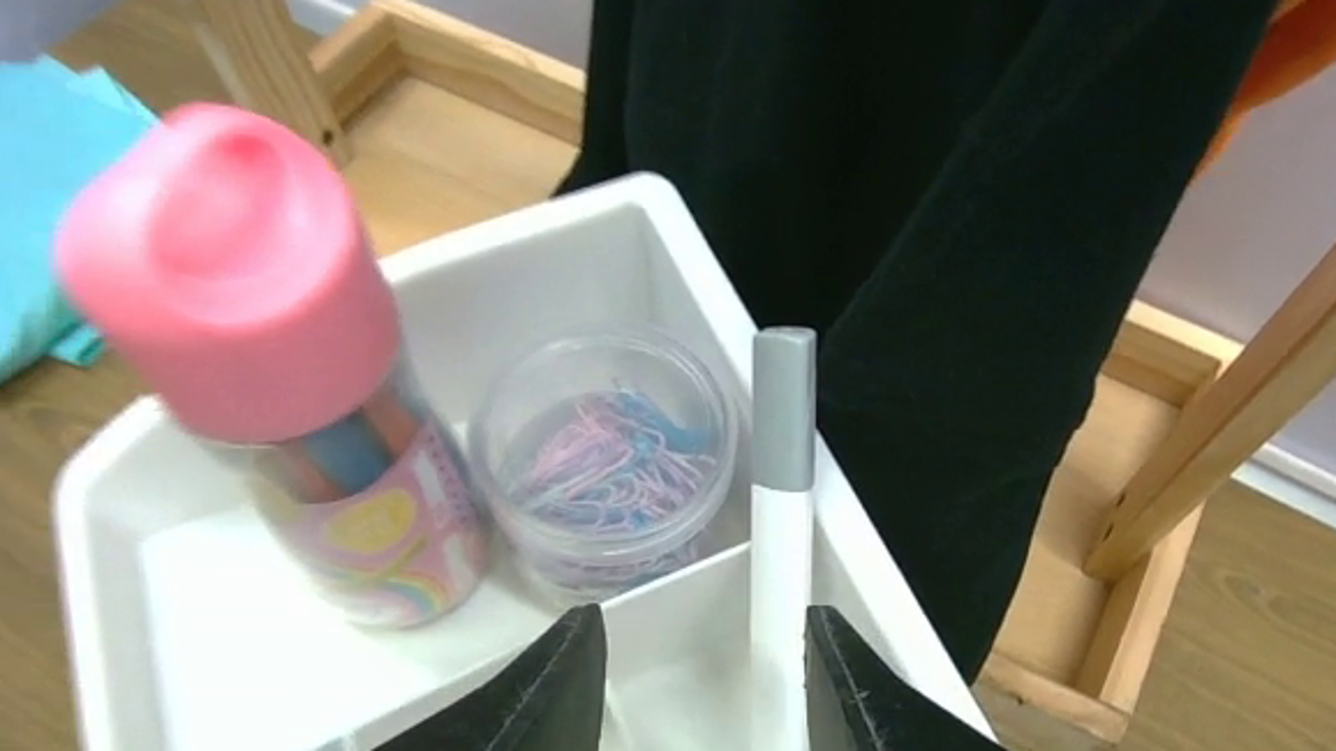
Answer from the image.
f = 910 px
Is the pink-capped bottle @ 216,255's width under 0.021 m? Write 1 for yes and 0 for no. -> 0
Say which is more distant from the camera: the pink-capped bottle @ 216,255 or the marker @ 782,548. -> The marker.
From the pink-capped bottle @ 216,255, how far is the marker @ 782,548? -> 10.8 cm.
